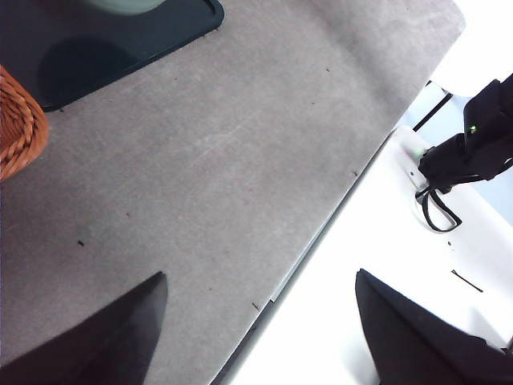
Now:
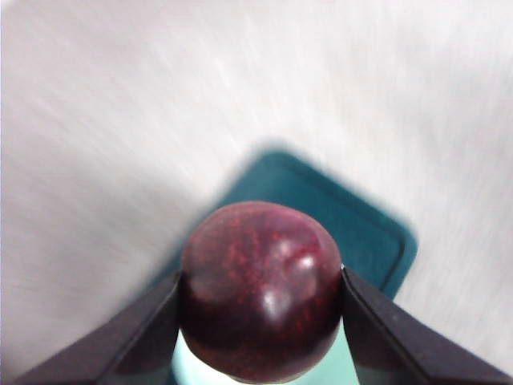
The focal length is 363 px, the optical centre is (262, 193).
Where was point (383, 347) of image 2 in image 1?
on the gripper
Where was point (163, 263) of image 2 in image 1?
out of view
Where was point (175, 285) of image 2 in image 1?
on the gripper
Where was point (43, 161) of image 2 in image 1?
out of view
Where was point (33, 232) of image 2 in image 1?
out of view
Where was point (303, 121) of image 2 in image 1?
out of view
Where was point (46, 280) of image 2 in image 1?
out of view
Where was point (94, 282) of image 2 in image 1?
out of view
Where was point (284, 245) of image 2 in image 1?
out of view
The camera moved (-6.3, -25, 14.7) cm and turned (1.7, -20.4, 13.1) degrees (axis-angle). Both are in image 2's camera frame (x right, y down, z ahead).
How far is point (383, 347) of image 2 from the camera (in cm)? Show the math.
Match in image 1: it moves with the camera, so can't triangulate
Estimated depth ~ 8.5 cm
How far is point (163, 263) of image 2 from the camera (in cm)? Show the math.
Match in image 1: out of view, so can't triangulate
Estimated depth ~ 29.9 cm
